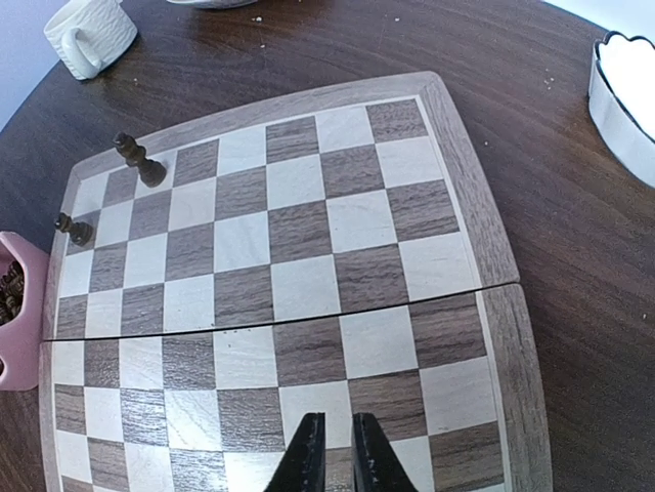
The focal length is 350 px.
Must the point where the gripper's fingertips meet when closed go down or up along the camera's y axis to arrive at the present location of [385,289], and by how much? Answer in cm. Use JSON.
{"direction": "up", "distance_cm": 3.4}

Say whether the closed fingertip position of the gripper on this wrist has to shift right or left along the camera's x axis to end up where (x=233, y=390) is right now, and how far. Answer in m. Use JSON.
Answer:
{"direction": "left", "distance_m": 0.047}

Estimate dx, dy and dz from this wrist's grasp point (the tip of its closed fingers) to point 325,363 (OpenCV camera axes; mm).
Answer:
(-4, -3, 52)

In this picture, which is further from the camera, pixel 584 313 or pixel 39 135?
pixel 39 135

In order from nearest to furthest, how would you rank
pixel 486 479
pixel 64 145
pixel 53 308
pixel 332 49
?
pixel 486 479, pixel 53 308, pixel 332 49, pixel 64 145

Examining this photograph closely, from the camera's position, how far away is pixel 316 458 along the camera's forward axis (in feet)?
0.23

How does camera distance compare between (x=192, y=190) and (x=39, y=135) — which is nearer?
(x=192, y=190)

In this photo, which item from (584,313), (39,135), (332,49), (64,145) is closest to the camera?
(584,313)

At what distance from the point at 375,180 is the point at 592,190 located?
0.15 m

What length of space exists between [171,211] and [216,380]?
0.10m

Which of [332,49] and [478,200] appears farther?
[332,49]

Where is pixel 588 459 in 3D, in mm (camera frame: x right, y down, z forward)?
(136, 114, 124)

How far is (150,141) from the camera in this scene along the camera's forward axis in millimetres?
215

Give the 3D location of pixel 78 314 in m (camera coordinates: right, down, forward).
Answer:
(-0.157, 0.044, 0.172)

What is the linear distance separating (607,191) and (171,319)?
0.27 meters

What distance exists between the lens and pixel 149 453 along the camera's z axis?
0.449 ft

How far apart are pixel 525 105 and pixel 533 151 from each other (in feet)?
0.14

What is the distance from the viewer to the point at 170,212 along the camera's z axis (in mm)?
187

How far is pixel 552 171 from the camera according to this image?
188mm

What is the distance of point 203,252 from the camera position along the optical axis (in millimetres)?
173

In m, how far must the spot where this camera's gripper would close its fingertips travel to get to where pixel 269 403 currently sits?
0.06

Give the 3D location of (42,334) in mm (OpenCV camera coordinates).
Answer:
(-195, 61, 171)

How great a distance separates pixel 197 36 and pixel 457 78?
26.7 cm

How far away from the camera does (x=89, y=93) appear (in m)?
0.31

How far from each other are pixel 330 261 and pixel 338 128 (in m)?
0.08

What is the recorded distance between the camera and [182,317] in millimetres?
162

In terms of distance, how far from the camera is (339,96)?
0.20 meters
